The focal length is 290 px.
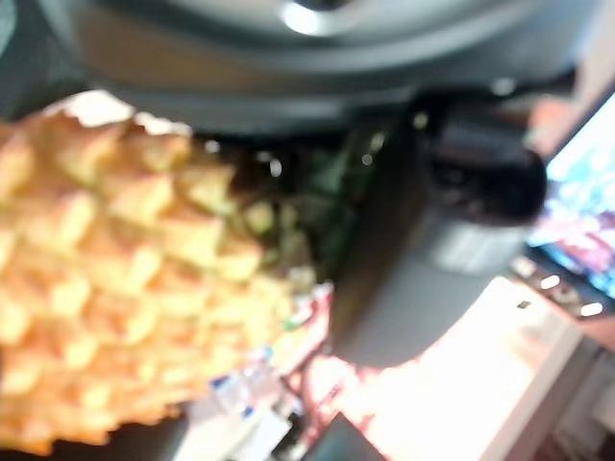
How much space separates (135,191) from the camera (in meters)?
0.067

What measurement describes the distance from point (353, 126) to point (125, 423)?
14.3 cm

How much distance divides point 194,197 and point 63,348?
0.048 metres

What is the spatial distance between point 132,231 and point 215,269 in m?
0.021

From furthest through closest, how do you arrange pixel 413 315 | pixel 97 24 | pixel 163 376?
pixel 163 376
pixel 413 315
pixel 97 24

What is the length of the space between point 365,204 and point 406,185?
0.015m

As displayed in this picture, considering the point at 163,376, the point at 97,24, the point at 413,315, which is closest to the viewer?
the point at 97,24

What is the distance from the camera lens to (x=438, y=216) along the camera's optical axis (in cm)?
4.8

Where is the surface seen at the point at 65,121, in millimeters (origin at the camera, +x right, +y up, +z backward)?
(-62, 29, -69)

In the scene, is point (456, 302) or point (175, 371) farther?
point (175, 371)

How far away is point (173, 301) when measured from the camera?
74 mm

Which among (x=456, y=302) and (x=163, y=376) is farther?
(x=163, y=376)

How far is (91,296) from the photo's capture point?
69 millimetres

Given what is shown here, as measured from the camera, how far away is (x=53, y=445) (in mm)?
102

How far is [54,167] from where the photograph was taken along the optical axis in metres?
0.064

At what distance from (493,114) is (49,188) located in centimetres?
9.0

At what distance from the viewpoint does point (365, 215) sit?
66mm

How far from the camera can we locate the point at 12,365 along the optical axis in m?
0.068

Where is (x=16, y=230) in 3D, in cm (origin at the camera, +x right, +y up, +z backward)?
(-6.6, 0.3, -6.2)

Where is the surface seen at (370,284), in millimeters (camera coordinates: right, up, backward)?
(11, -9, -64)

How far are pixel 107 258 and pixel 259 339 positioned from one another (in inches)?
1.93

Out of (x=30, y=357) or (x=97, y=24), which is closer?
(x=97, y=24)

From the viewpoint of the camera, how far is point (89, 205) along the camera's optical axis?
65 millimetres
